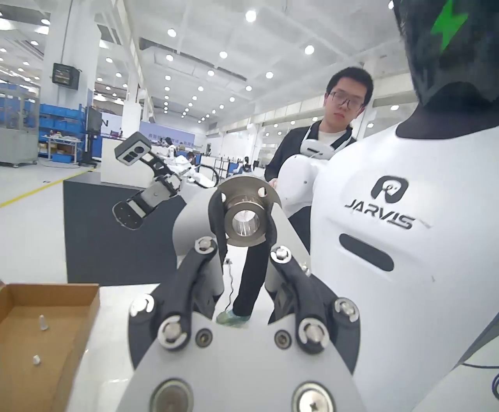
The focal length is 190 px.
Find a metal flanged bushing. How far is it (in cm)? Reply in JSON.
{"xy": [250, 196], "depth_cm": 13.3}
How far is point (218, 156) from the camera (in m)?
6.804
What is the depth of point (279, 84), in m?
6.539
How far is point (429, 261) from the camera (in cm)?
15.6
